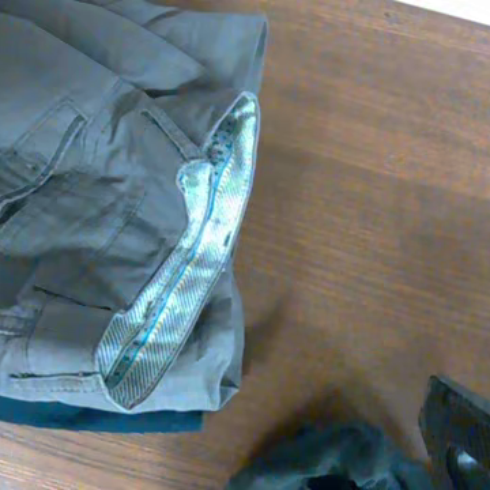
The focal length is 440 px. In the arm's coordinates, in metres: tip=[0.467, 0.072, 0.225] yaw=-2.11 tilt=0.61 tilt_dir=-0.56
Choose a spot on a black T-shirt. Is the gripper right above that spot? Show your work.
Black T-shirt: at (332, 464)
Going straight down, the gripper lands at: (204, 348)
Offset right in the picture ≈ 0.083 m
Offset up in the picture ≈ -0.075 m
Picture right, in the arm's axes = (cos(yaw), sin(yaw)) = (cos(-2.11), sin(-2.11)) = (-0.513, -0.858)
Picture up, in the arm's axes = (-sin(yaw), cos(yaw)) = (0.858, -0.513)
Move = offset right × picture right + offset up × picture up = 0.083 × (-0.513, -0.858) + (-0.075) × (0.858, -0.513) = (-0.107, -0.033) m
New position = tip + move = (0.467, 0.072) + (-0.107, -0.033) = (0.360, 0.039) m
Length of the move = √((-0.107)² + (-0.033)²) = 0.112 m
Lined up (within 0.02 m)? 0.112 ≥ 0.02, so no
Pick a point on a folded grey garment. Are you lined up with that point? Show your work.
Folded grey garment: at (21, 204)
Going straight down, the gripper lands at: (204, 348)
Offset right in the picture ≈ -0.114 m
Offset up in the picture ≈ 0.085 m
Picture right, in the arm's axes = (cos(yaw), sin(yaw)) = (cos(-2.11), sin(-2.11)) = (-0.513, -0.858)
Picture up, in the arm's axes = (-sin(yaw), cos(yaw)) = (0.858, -0.513)
Move = offset right × picture right + offset up × picture up = -0.114 × (-0.513, -0.858) + 0.085 × (0.858, -0.513) = (0.131, 0.054) m
New position = tip + move = (0.467, 0.072) + (0.131, 0.054) = (0.598, 0.126) m
Length of the move = √(0.131² + 0.054²) = 0.142 m
Lined up (within 0.02 m)? 0.142 ≥ 0.02, so no
